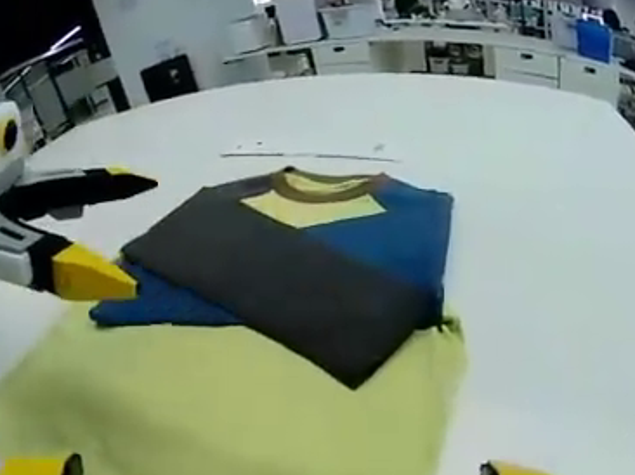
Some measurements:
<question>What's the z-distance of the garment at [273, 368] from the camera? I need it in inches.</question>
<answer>8.8 in</answer>
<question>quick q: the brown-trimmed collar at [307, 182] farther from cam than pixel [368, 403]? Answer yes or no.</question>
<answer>yes</answer>
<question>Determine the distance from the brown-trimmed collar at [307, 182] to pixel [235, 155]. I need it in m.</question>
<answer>0.204 m</answer>
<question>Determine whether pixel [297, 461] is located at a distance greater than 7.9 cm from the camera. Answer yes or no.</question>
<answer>yes</answer>
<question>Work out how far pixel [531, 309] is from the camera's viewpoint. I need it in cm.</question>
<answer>23.2 cm</answer>
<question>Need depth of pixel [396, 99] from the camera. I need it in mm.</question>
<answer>713 mm</answer>
